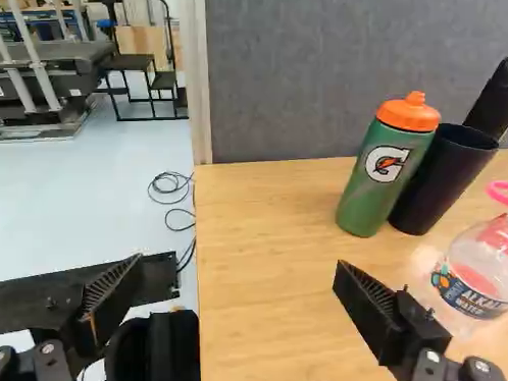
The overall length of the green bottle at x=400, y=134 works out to 218 mm.
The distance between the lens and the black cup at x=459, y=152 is 316 mm.
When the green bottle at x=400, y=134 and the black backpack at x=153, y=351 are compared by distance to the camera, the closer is the green bottle.
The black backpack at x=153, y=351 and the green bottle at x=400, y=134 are 604 mm apart.
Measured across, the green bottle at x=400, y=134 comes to 75 mm.
